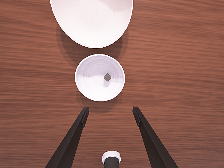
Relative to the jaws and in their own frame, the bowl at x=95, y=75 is 4.8 cm left, 0.8 cm up and 14.8 cm forward.
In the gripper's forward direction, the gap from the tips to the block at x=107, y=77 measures 13.3 cm.
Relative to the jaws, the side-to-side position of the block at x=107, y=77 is 0.9 cm left.
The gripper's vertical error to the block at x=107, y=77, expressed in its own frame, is 0.7 cm up.
